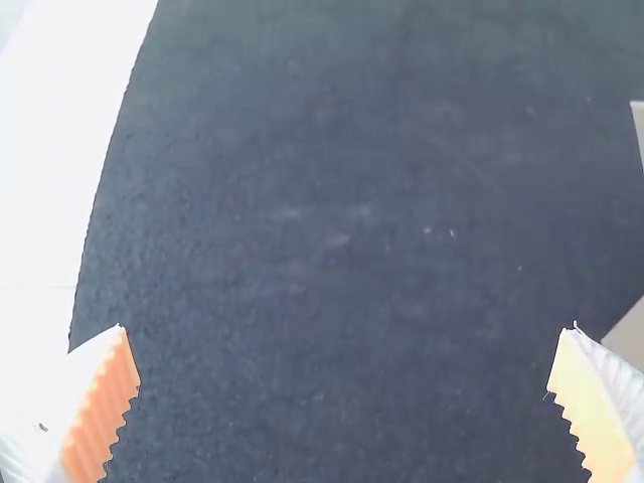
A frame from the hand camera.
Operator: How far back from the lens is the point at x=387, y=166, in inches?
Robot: Around 18.4 in.
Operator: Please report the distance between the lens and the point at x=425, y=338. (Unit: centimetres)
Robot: Around 39.0 cm.
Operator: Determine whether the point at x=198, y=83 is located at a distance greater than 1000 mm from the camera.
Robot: No.
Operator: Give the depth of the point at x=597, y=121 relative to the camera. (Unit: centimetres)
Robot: Around 50.5 cm.
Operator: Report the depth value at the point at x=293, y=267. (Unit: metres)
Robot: Around 0.418 m.
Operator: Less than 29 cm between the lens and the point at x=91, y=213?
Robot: No.
